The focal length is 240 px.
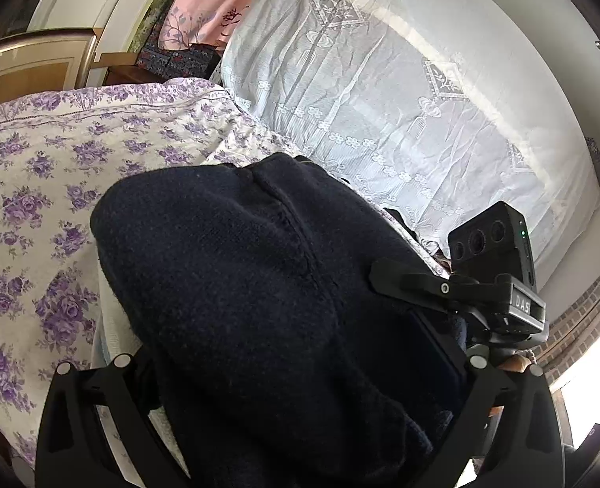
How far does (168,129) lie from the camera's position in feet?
1.366

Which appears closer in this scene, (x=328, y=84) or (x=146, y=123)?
(x=146, y=123)

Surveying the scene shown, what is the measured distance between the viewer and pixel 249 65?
678mm

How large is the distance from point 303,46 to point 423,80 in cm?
41.4

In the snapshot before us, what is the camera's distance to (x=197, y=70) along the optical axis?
808 mm

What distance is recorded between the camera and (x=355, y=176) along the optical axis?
832 mm

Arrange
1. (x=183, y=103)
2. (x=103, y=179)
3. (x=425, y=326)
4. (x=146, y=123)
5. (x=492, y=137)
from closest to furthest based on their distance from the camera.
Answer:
(x=425, y=326) < (x=103, y=179) < (x=146, y=123) < (x=183, y=103) < (x=492, y=137)

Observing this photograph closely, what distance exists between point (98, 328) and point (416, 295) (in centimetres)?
23.5

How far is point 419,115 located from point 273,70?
0.518 meters

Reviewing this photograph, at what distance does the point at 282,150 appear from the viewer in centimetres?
68.3

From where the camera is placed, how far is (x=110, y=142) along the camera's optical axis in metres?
0.287

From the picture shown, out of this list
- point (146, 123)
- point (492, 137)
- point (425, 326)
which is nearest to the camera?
point (425, 326)

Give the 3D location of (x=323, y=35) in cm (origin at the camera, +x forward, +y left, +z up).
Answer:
(57.0, -7.9, 67.6)

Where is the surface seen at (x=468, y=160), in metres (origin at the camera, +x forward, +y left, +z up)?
(0.699, -0.622, 0.306)

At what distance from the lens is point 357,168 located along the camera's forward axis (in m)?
0.815

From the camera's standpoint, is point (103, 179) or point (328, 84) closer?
point (103, 179)

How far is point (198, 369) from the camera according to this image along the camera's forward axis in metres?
0.067

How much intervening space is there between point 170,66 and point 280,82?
24.71 inches

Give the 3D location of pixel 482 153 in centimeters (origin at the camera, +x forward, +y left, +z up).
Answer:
(67.0, -67.8, 33.6)

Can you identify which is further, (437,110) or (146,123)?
(437,110)

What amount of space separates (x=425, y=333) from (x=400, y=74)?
2.732ft

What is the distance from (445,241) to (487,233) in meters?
0.821

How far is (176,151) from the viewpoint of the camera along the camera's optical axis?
0.386 meters
